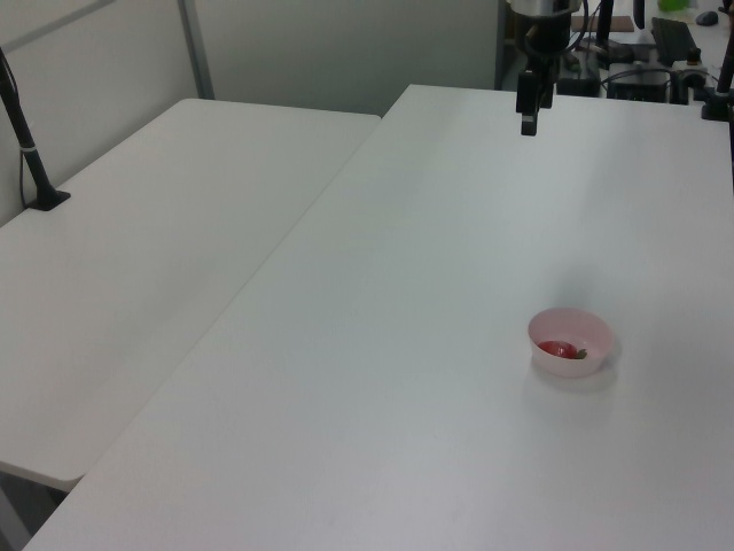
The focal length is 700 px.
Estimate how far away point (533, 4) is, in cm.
91.2
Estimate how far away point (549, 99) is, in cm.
107.4
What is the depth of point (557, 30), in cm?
93.9
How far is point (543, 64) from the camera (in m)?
0.973
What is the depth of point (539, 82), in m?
0.986
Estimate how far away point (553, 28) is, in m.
0.934
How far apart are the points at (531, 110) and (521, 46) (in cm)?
8.9
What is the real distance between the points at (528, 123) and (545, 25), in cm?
13.5
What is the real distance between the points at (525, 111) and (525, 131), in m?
0.043
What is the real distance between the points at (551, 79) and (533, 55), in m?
0.101
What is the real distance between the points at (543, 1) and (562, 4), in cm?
2.5
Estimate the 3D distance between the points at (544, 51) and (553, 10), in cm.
5.6
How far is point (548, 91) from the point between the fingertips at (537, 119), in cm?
5.1
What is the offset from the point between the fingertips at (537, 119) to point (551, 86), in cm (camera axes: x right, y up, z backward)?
2.2, 5.1, -0.5
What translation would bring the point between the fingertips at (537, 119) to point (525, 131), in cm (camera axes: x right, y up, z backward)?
-2.7, -2.6, 4.3
